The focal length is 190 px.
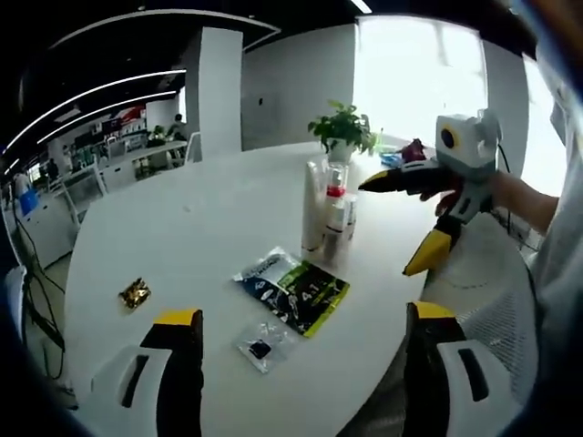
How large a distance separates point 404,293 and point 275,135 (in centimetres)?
326.2

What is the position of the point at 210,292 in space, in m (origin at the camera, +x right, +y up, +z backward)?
(-0.137, -0.120, -0.273)

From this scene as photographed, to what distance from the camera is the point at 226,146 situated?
8.960 feet

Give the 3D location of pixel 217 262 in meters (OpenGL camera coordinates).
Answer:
(-0.147, -0.083, -0.334)

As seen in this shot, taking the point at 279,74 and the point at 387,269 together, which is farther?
the point at 279,74

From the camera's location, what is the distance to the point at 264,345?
20.6cm

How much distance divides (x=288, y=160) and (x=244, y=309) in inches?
33.96

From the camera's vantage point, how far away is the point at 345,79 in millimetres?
2060

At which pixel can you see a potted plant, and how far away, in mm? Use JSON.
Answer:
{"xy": [342, 130], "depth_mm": 965}

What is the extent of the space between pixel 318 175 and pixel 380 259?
0.715 ft

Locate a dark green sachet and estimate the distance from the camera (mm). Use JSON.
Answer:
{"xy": [291, 289], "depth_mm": 286}

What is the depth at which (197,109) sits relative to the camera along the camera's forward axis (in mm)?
2160

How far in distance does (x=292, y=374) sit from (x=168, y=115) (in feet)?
19.419

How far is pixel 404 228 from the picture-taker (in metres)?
0.455

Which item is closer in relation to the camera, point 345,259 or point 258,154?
point 345,259

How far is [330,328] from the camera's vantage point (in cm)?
23.2

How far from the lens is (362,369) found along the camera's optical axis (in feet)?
0.574

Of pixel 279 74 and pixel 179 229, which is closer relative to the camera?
pixel 179 229

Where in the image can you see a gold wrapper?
(135,294)

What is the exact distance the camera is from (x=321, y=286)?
295mm

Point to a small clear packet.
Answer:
(263, 346)
